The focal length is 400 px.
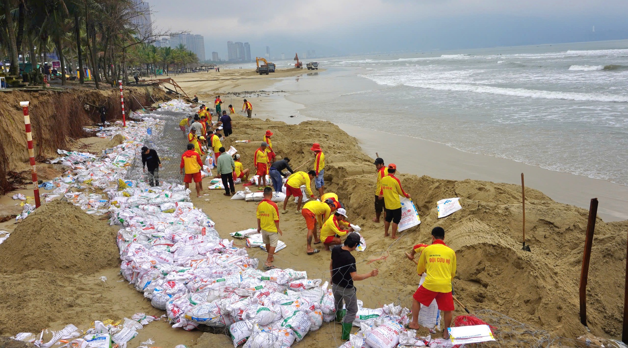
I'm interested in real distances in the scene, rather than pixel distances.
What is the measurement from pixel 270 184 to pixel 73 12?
20.9m

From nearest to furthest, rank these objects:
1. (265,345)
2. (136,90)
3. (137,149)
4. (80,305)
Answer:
(265,345), (80,305), (137,149), (136,90)

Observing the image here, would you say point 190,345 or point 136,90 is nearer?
point 190,345

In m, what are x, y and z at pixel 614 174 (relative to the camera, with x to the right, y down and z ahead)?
(7.99, 0.00, 10.70)

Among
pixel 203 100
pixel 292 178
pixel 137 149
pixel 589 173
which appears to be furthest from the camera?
pixel 203 100

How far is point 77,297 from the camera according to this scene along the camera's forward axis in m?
5.19

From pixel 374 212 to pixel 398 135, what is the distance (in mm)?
9004

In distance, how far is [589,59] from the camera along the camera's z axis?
173ft

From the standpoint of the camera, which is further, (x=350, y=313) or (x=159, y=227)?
(x=159, y=227)

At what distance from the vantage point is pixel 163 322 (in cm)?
489

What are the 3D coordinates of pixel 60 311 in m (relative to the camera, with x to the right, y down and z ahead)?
(-3.03, 1.64, 4.79)

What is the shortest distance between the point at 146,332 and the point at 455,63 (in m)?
77.9

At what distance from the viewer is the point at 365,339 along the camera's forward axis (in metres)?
4.39

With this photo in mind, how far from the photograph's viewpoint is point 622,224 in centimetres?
616

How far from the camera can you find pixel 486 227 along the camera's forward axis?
5879 millimetres

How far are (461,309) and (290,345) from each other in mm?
2114

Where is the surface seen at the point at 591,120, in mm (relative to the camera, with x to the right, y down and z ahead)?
(11943, -2328, 17328)

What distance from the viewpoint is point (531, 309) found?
4.70m

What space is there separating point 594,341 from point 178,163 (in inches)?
442

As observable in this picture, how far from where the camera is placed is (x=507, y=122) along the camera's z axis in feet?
58.3

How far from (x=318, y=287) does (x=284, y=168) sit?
192 inches

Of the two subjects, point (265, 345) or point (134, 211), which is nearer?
point (265, 345)

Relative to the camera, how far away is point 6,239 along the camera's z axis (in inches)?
251
